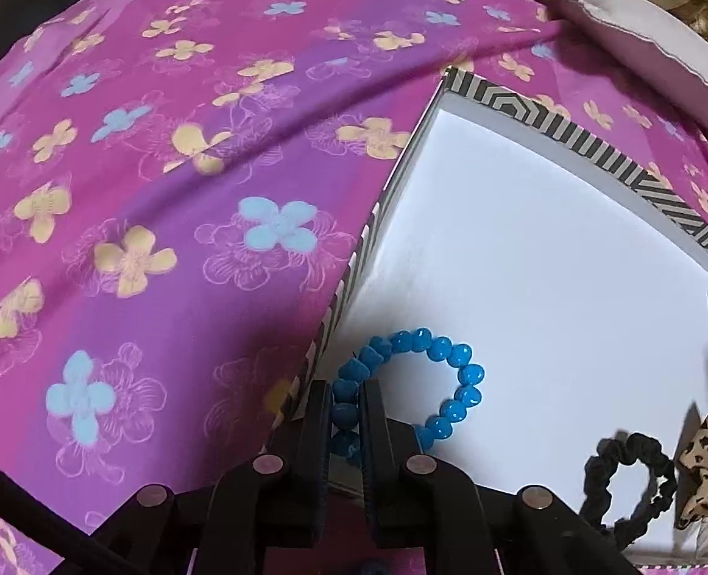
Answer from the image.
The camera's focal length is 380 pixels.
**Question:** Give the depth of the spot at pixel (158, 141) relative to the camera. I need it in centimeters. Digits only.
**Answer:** 17.5

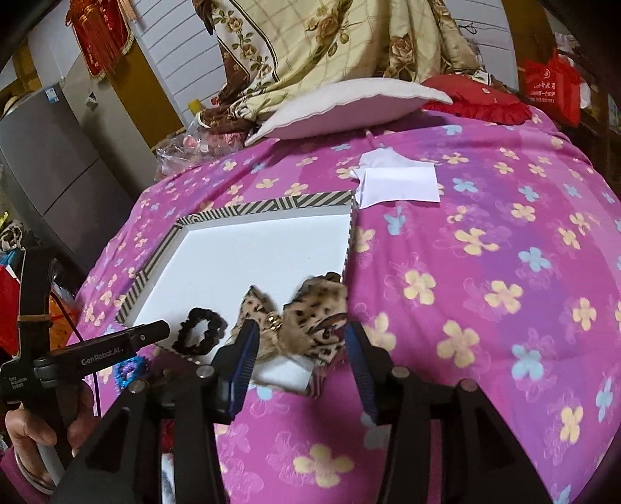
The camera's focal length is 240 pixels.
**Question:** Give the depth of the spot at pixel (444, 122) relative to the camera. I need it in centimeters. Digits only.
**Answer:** 38.0

